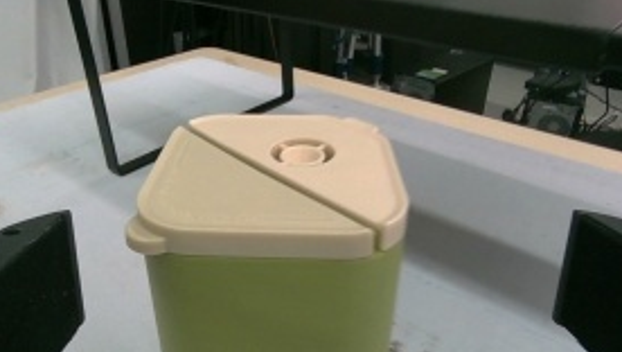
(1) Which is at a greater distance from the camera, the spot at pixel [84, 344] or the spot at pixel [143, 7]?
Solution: The spot at pixel [143, 7]
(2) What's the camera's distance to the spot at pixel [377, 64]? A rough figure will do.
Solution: 2520 mm
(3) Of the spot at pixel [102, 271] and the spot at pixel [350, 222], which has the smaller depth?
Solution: The spot at pixel [350, 222]
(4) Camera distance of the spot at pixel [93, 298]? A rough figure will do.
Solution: 248 mm
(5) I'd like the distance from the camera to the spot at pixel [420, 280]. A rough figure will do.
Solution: 271 mm
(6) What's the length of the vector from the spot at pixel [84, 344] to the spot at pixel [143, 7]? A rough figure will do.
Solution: 1919 mm
